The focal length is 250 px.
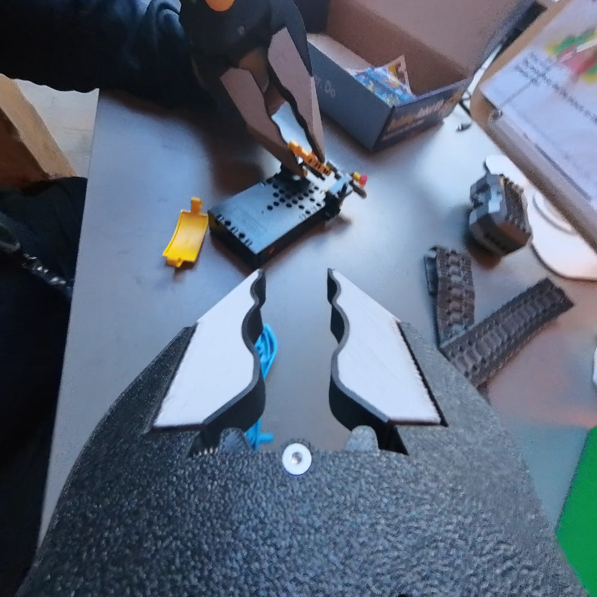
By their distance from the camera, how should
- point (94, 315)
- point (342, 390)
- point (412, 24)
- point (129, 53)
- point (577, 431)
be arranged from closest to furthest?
point (342, 390)
point (94, 315)
point (577, 431)
point (129, 53)
point (412, 24)

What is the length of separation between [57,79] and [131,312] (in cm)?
30.7

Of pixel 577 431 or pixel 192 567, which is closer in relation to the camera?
pixel 192 567

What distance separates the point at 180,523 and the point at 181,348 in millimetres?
50

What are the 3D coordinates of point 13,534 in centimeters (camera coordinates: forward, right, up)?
(17.1, -19.5, -16.2)

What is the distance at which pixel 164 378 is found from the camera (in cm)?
7.3

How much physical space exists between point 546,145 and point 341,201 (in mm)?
239

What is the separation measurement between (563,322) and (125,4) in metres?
0.546

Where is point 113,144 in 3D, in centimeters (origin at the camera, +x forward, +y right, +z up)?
(24.7, -18.3, 15.2)

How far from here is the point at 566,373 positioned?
0.236 metres

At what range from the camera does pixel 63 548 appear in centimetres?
4.3

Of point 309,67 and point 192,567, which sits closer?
point 192,567

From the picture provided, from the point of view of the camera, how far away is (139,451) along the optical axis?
0.056 m

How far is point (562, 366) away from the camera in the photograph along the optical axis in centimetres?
23.8

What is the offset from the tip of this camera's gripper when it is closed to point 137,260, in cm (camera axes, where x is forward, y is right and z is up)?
(4.4, -12.6, 1.6)

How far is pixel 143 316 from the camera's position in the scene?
17.8 centimetres

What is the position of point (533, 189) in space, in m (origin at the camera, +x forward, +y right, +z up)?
(0.376, 0.352, 0.163)

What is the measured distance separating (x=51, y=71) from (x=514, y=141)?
0.510m

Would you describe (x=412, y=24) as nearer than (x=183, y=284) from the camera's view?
No

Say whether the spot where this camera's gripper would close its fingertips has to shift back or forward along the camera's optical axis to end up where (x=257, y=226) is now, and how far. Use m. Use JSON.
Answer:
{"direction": "forward", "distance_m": 0.054}

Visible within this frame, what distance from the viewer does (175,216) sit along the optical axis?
0.223 m

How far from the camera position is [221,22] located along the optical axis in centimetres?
20.1

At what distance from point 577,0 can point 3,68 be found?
60.7cm

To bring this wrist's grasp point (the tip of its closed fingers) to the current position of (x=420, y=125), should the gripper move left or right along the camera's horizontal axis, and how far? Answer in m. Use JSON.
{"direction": "right", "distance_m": 0.183}

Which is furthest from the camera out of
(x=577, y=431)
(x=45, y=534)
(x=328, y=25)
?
(x=328, y=25)

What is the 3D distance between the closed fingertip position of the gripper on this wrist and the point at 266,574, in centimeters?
12.8

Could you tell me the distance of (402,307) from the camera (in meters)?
0.231
